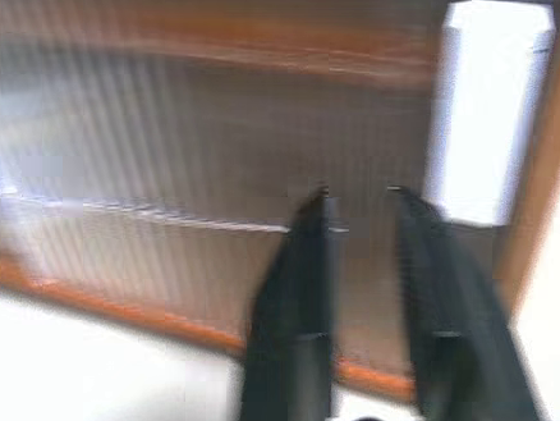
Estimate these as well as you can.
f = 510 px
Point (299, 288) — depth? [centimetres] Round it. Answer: 8
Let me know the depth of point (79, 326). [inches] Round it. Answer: 12
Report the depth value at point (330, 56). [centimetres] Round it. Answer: 14
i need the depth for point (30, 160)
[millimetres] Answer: 259
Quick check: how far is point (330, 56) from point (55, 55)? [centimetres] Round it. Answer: 13
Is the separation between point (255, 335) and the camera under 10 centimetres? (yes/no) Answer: Yes
